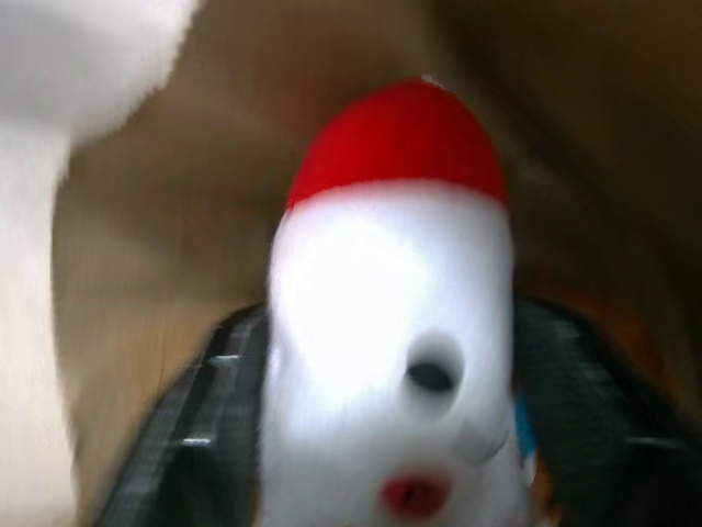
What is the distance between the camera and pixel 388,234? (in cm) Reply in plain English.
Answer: It's 7.7 centimeters away.
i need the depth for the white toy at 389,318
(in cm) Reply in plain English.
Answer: Estimated at 7.3 centimeters.
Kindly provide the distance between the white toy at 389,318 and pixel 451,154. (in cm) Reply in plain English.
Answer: Roughly 3.7 centimeters in a straight line.
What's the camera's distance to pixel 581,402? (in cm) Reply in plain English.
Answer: Looks like 6.8 centimeters.
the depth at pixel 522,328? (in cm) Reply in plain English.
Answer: 8.8 centimeters or so.
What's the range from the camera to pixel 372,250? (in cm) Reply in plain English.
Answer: I'd say 7.7 centimeters.
